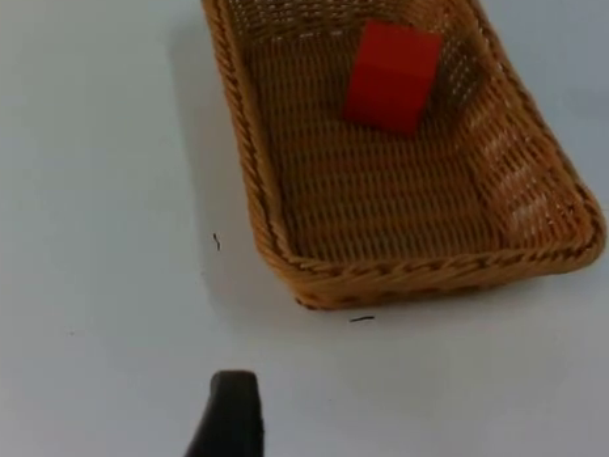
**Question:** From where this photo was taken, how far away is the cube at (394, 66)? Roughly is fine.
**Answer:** It's roughly 51 centimeters from the lens.

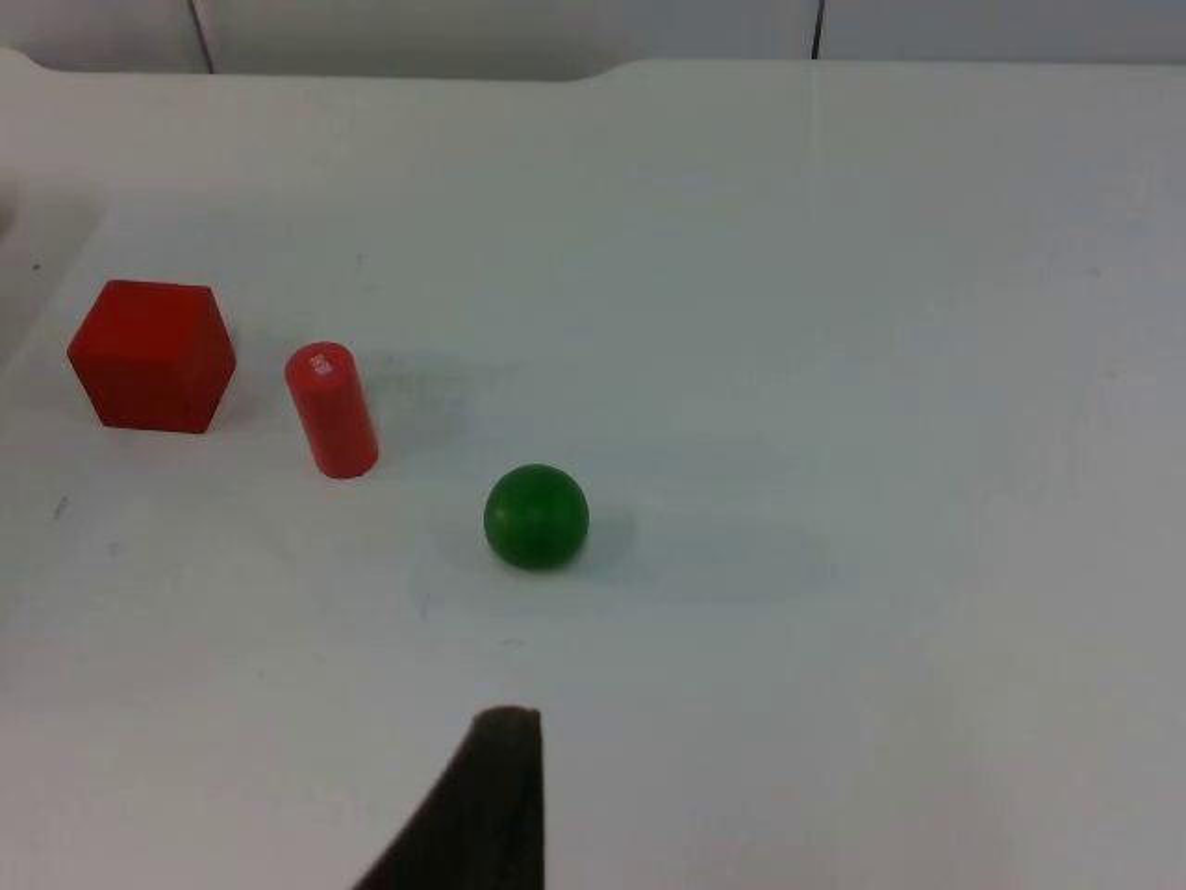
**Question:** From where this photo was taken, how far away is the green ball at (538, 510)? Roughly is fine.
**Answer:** It's roughly 45 centimeters from the lens.

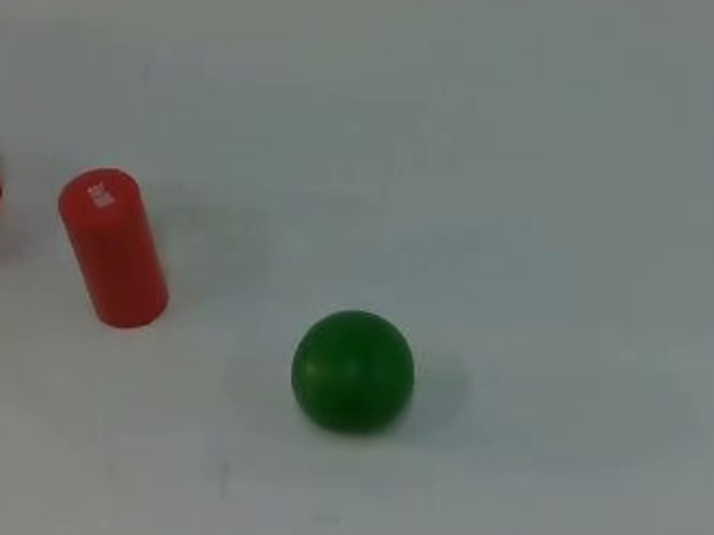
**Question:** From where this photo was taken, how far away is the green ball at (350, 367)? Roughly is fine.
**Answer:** It's roughly 45 centimeters from the lens.

